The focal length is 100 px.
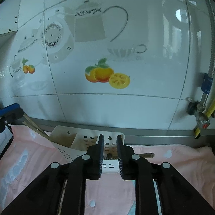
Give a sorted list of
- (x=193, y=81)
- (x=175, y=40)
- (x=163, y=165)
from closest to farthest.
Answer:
(x=163, y=165) < (x=175, y=40) < (x=193, y=81)

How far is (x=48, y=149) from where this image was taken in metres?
0.349

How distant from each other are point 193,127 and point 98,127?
0.316 m

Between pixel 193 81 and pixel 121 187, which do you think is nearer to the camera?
pixel 193 81

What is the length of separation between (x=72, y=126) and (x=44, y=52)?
0.786ft

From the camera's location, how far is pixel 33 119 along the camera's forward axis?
0.354 meters

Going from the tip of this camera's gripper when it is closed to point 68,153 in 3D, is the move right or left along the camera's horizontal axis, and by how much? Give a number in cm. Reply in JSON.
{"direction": "left", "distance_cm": 10.4}

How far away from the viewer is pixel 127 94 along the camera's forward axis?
9.12 inches

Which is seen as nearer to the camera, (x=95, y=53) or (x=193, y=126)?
(x=95, y=53)

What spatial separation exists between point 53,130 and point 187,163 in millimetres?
466

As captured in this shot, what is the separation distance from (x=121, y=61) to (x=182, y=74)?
5.49 inches

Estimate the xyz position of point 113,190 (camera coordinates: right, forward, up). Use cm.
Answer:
(1.7, 22.9, -24.7)

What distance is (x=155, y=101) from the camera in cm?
22.7

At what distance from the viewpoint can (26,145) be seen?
14.05 inches

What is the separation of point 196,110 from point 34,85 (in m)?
0.468

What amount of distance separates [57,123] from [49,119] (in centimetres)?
4.4

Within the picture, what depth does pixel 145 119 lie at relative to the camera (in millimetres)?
263

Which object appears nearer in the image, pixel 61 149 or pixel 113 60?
pixel 113 60

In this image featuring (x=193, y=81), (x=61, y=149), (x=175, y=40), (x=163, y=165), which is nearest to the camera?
(x=163, y=165)

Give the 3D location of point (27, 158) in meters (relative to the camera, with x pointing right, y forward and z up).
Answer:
(-0.357, 0.299, -0.220)

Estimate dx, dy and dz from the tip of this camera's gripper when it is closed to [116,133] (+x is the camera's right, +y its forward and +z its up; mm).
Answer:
(20, 117, -21)

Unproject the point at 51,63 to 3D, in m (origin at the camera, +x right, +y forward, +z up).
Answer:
(-0.140, 0.211, 0.113)

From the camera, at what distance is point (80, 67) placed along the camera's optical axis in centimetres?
21.0

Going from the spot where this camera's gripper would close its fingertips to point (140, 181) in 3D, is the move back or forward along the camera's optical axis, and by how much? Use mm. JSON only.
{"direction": "back", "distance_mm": 77}

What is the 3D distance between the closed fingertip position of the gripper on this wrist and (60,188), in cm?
8.7

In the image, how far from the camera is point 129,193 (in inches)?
8.47

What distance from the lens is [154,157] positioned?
28.9cm
